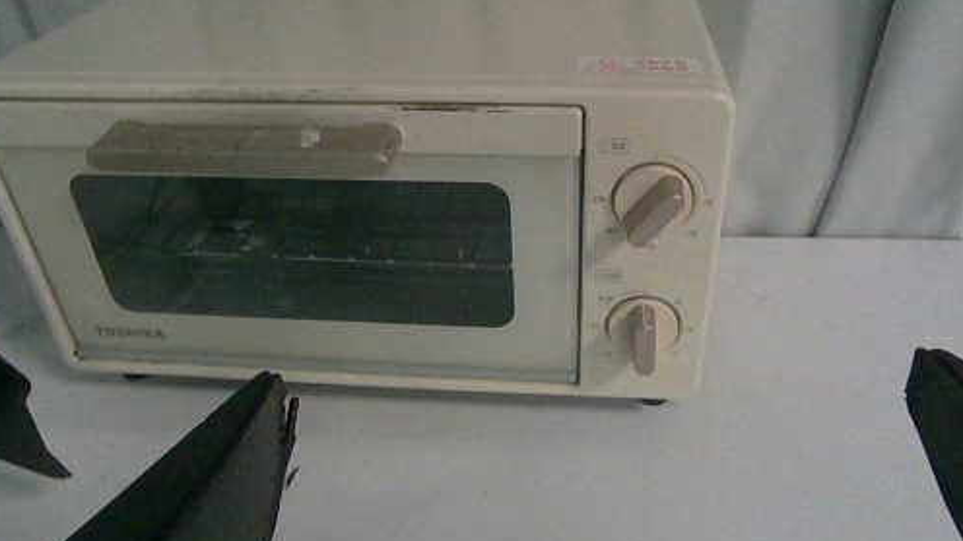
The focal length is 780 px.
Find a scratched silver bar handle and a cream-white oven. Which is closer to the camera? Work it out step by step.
Scratched silver bar handle: pixel (298, 152), depth ≈ 32.6 cm
Cream-white oven: pixel (439, 181), depth ≈ 35.9 cm
Comparison: 32.6 < 35.9
Answer: scratched silver bar handle
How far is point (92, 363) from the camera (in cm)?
44.3
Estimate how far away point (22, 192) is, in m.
0.387
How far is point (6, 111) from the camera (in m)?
0.361
